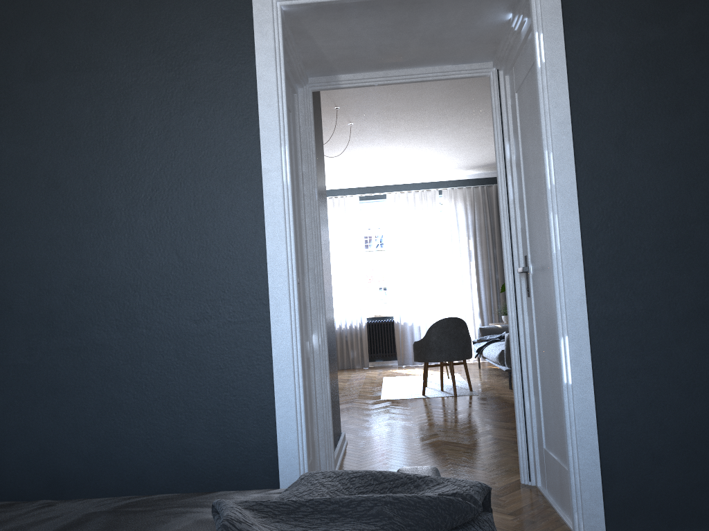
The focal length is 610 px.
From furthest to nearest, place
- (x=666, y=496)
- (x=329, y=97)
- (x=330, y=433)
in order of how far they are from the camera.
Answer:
(x=329, y=97), (x=330, y=433), (x=666, y=496)

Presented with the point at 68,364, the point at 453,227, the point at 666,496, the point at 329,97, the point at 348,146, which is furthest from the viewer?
the point at 453,227

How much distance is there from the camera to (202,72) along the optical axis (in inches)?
95.2

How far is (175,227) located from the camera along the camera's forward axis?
2.40 m

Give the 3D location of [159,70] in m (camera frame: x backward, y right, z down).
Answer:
(-2.43, -0.77, -0.81)

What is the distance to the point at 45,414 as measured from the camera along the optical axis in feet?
7.84

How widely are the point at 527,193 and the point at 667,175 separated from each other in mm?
770

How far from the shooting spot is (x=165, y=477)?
235 centimetres

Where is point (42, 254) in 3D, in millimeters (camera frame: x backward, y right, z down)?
(-2423, -1231, -81)

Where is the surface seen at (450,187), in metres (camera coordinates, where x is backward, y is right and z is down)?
(-10.01, 1.56, -1.44)

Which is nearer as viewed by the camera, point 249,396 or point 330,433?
point 249,396

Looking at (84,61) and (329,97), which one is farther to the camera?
(329,97)

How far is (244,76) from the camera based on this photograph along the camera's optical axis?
7.90ft

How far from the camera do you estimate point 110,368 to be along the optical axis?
2.38 m

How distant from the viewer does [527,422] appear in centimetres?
316

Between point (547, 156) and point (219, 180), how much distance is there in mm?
1260

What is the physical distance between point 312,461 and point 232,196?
1.43m

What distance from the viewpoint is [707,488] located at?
2.22 m

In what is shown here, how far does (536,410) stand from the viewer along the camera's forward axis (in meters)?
3.08

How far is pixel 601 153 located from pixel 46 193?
7.08 feet

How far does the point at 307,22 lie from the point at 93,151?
107 centimetres

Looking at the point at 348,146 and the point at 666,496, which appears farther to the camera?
the point at 348,146

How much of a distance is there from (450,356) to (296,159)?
365 centimetres
